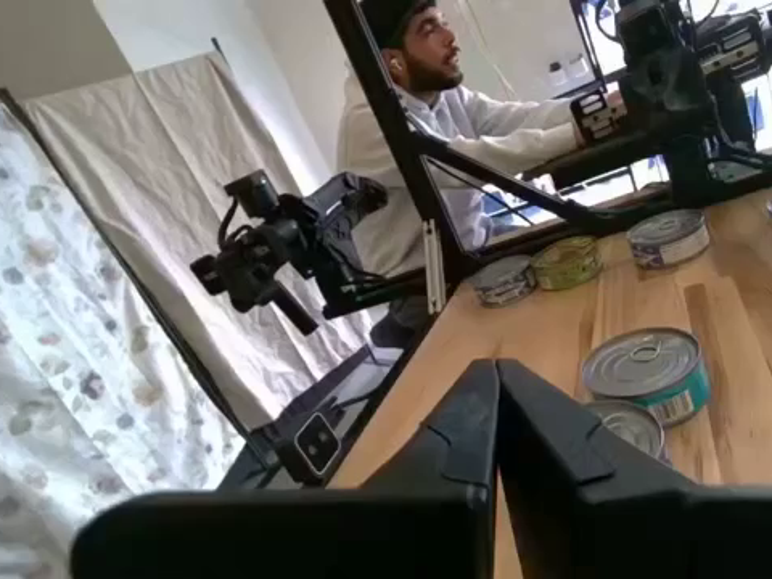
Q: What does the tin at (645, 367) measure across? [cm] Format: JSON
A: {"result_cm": 8.4}
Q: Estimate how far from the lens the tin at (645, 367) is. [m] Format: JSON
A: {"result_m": 0.363}
